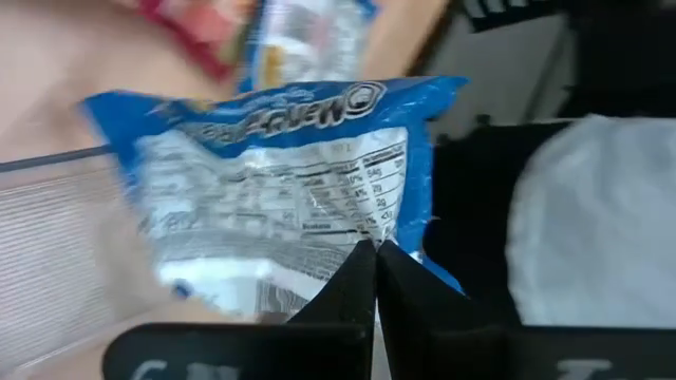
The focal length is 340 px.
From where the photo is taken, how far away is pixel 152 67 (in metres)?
0.247

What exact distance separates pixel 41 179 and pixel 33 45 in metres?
0.082

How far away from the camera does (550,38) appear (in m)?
2.493

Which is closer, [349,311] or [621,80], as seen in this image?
[349,311]

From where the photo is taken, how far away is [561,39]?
8.554 feet

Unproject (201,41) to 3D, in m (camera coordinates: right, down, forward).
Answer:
(-0.101, -0.110, 0.246)

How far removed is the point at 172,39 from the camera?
25.2cm

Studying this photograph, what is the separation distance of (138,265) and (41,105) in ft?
0.414

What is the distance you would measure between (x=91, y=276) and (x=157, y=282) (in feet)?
0.150

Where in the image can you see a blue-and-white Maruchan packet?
(285, 181)

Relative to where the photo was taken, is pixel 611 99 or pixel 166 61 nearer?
pixel 166 61

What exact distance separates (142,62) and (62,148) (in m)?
0.078

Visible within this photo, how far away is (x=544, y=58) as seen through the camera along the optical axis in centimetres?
248.7

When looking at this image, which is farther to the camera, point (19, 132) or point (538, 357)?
point (19, 132)

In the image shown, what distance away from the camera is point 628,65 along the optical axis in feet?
7.835

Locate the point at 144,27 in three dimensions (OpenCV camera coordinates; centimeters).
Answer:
(-14.0, -11.8, 24.0)

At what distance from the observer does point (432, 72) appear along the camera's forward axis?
0.442 metres

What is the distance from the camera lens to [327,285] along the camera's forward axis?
0.240ft
